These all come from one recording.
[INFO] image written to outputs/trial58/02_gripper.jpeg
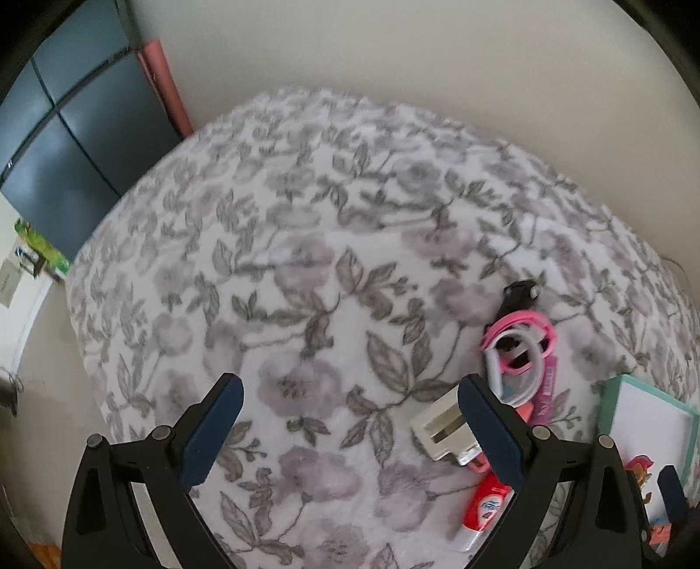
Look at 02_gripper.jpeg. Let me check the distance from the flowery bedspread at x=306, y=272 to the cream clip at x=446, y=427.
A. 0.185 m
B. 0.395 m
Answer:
A. 0.185 m
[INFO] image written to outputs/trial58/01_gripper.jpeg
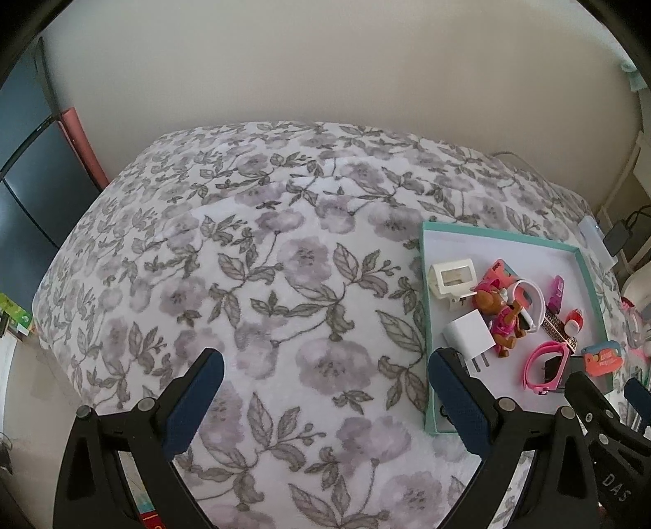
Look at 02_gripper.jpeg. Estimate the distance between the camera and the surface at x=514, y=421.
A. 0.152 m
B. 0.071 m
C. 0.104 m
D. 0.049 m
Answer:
B. 0.071 m
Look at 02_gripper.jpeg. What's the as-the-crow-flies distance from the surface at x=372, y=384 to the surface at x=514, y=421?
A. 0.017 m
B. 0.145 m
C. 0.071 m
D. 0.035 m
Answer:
B. 0.145 m
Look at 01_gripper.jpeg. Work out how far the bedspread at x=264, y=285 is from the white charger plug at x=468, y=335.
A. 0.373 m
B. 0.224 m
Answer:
B. 0.224 m
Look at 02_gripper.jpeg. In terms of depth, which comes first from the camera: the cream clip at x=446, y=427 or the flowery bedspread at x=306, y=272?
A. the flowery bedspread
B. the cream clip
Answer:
B. the cream clip
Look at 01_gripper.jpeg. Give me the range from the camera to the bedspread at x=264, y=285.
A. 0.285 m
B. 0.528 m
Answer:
A. 0.285 m
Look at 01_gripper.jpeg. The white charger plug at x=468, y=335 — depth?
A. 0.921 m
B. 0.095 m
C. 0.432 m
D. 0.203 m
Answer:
D. 0.203 m
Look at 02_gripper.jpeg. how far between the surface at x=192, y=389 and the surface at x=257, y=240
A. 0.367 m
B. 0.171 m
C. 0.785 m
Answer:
B. 0.171 m
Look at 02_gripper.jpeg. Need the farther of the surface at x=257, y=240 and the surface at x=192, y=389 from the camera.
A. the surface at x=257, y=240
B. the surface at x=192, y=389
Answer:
A. the surface at x=257, y=240
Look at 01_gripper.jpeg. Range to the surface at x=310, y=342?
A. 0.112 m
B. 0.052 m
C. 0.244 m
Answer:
C. 0.244 m
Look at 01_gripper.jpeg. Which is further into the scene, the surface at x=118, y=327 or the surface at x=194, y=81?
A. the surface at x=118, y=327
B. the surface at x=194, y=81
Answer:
B. the surface at x=194, y=81
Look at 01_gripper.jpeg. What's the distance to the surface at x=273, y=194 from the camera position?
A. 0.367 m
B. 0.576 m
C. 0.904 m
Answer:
A. 0.367 m
